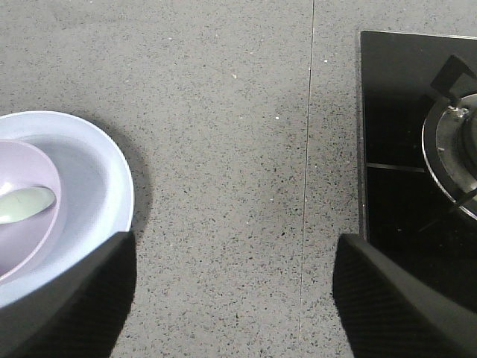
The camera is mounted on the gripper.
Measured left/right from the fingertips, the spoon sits 19.6 cm left.
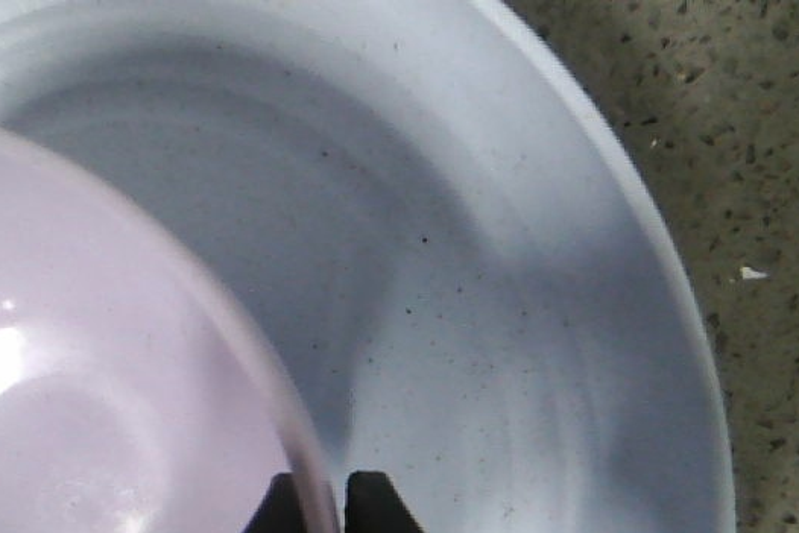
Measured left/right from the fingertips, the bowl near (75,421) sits 5.2 cm left.
